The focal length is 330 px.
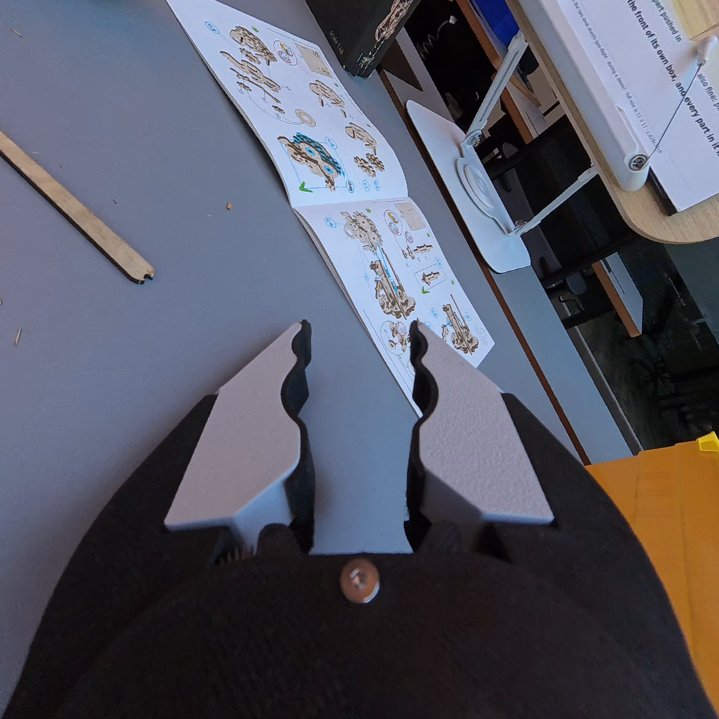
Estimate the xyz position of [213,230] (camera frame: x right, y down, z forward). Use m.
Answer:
(-0.068, -0.060, 0.152)

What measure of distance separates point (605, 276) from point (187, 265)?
156.6 centimetres

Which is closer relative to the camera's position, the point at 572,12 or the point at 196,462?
the point at 196,462

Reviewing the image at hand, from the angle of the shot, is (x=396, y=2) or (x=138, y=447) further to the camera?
(x=396, y=2)

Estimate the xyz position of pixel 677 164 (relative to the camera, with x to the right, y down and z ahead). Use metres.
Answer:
(0.243, -0.149, 0.243)

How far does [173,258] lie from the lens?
13.6 cm

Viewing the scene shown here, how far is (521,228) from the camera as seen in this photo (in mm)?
408

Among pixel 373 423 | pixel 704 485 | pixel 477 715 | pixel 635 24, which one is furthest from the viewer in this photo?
pixel 635 24

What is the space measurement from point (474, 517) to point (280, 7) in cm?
38.6

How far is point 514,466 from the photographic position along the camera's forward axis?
0.072 metres

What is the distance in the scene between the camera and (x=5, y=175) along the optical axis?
0.109 m

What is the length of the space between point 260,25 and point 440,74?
1912 mm

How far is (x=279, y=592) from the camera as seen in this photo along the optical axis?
0.050m

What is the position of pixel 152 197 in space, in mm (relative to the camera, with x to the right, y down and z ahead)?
(-87, -69, 139)

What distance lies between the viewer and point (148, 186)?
0.458 ft

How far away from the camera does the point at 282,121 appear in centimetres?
20.4

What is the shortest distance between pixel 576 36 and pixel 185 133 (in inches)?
11.81

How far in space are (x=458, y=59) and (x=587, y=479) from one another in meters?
2.120

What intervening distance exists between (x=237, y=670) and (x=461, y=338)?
0.248 metres

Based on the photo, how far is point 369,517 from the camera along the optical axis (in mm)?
154

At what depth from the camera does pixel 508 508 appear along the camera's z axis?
0.212 feet

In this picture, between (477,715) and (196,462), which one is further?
(196,462)

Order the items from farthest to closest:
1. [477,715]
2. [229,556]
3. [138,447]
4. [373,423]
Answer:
[373,423] → [138,447] → [229,556] → [477,715]
